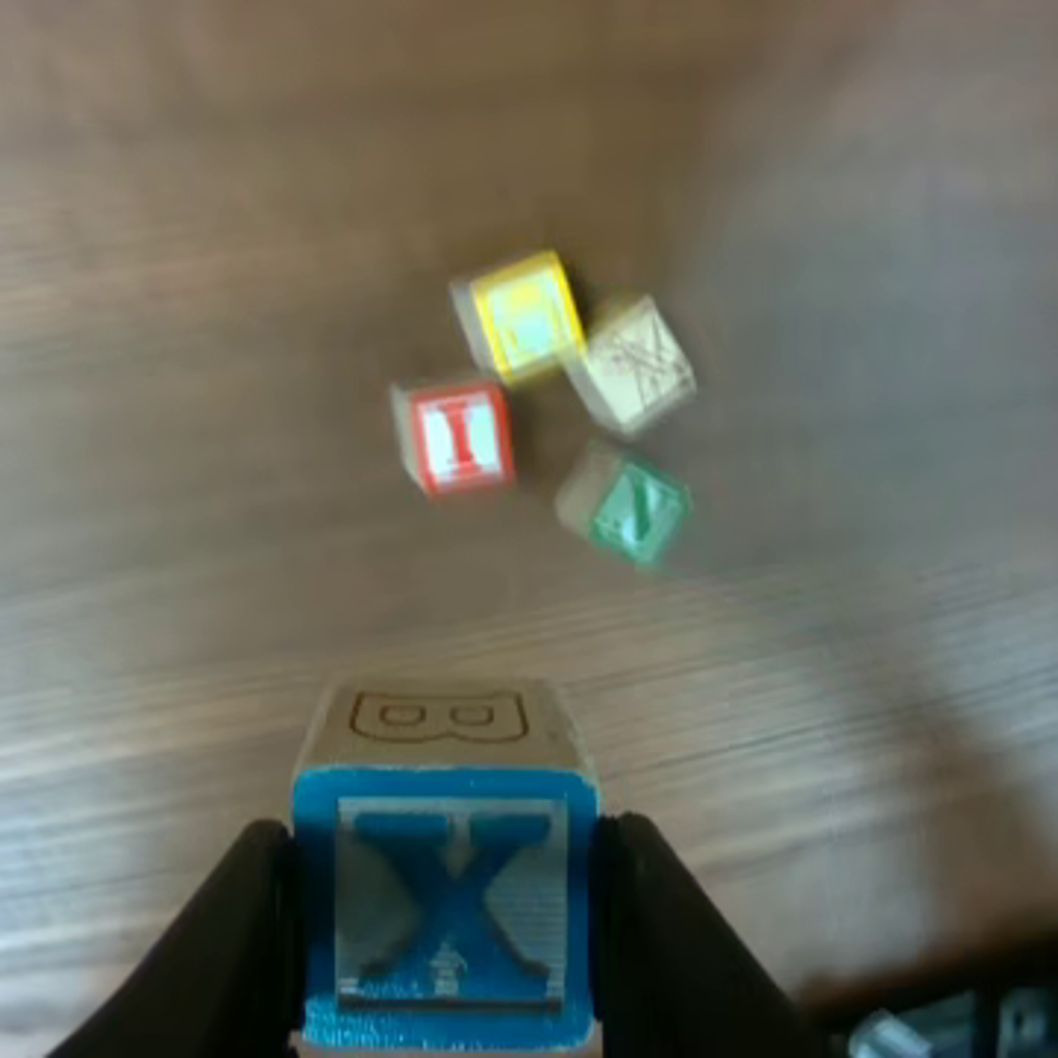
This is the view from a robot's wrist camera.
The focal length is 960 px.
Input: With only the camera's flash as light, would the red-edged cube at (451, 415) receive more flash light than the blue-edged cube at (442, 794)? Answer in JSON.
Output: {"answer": "no"}
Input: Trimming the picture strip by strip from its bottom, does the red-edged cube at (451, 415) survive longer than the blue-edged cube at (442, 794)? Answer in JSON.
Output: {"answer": "yes"}
